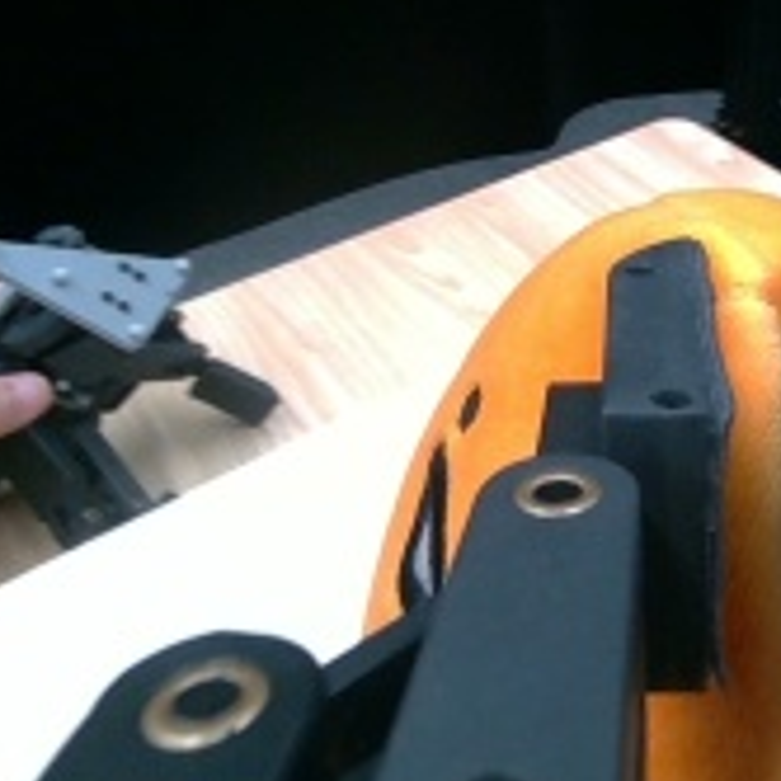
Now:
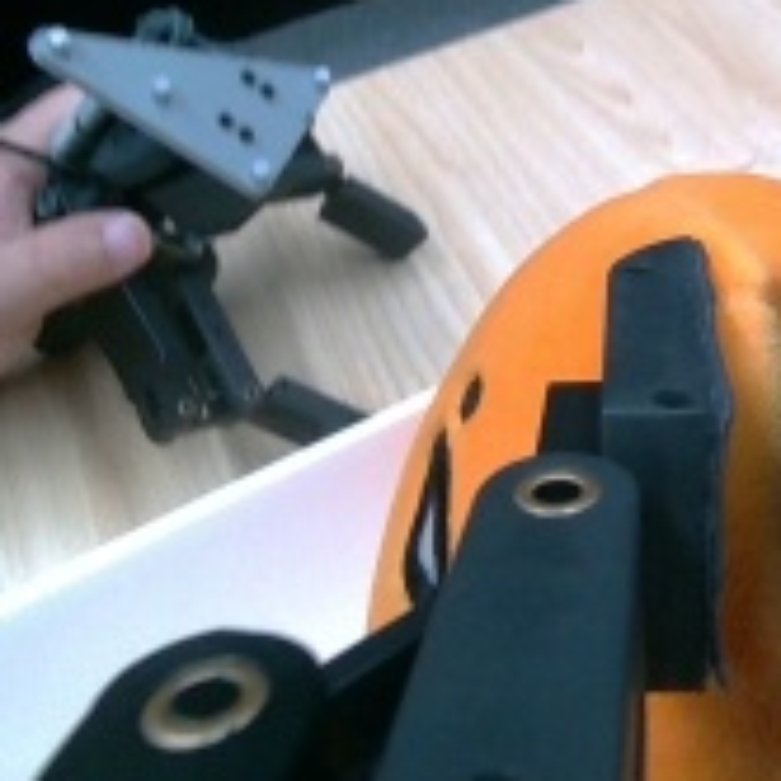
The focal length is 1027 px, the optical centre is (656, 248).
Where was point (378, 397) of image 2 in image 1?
[257, 513]
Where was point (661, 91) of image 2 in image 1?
[483, 276]
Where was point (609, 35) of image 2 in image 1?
[441, 236]
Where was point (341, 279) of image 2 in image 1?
[206, 444]
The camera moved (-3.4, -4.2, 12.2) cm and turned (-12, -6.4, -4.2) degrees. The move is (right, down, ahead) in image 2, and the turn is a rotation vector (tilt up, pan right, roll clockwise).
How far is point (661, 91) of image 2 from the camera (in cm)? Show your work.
Same point in image 1: (483, 276)
Lens distortion: small
Corrected for the turn = (483, 276) rotated by (12, 6.4, 4.2) degrees = (604, 51)
Parallax in x = 604 − 661 = -57 px
Pixels from centre = 604 − 656 = -52 px
Depth = (focal length × move right − pixels from centre × move ahead) ÷ parallax = (1027 × (-3.4) − (-52) × 12.2) ÷ (-57) = (-3491.8 − (-634.4)) ÷ (-57) = -2857.4 ÷ (-57) = 50.1 cm
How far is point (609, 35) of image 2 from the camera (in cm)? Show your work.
Same point in image 1: (441, 236)
Lens distortion: small
Corrected for the turn = (441, 236) rotated by (12, 6.4, 4.2) degrees = (564, 7)
Parallax in x = 564 − 609 = -45 px
Pixels from centre = 564 − 656 = -92 px
Depth = (focal length × move right − pixels from centre × move ahead) ÷ parallax = (1027 × (-3.4) − (-92) × 12.2) ÷ (-45) = (-3491.8 − (-1122.4)) ÷ (-45) = -2369.4 ÷ (-45) = 52.7 cm
